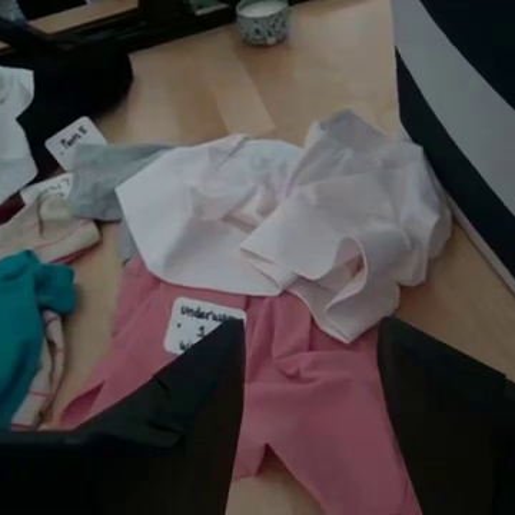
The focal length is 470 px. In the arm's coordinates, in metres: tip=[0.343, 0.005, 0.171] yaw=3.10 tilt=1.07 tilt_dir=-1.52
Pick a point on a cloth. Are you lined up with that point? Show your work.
Cloth: pixel (265, 216)
Going straight down, the gripper lands at: (338, 495)
Gap right in the image ≈ -0.032 m
Gap up in the image ≈ 0.162 m
Image right, in the arm's axes = (cos(yaw), sin(yaw)) = (cos(3.10), sin(3.10)) = (-0.999, 0.042)
Image up, in the arm's axes = (-sin(yaw), cos(yaw)) = (-0.042, -0.999)
Move = gap right * image right + gap up * image up = -0.032 * (-0.999, 0.042) + 0.162 * (-0.042, -0.999) = (0.025, -0.163) m
New position = tip + move = (0.343, 0.005) + (0.025, -0.163) = (0.368, -0.158) m
Length of the move = sqrt(0.025^2 + (-0.163)^2) = 0.165 m
Lined up (within 0.02 m)? 0.165 >= 0.02, so no
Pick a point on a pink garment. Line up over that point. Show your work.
Pink garment: pixel (315, 412)
Going straight down, the gripper lands at: (338, 495)
Gap right in the image ≈ -0.009 m
Gap up in the image ≈ 0.037 m
Image right, in the arm's axes = (cos(yaw), sin(yaw)) = (cos(3.10), sin(3.10)) = (-0.999, 0.042)
Image up, in the arm's axes = (-sin(yaw), cos(yaw)) = (-0.042, -0.999)
Move = gap right * image right + gap up * image up = -0.009 * (-0.999, 0.042) + 0.037 * (-0.042, -0.999) = (0.007, -0.037) m
New position = tip + move = (0.343, 0.005) + (0.007, -0.037) = (0.350, -0.032) m
Length of the move = sqrt(0.007^2 + (-0.037)^2) = 0.038 m
Lined up already (within 0.02 m)? 0.038 >= 0.02, so no
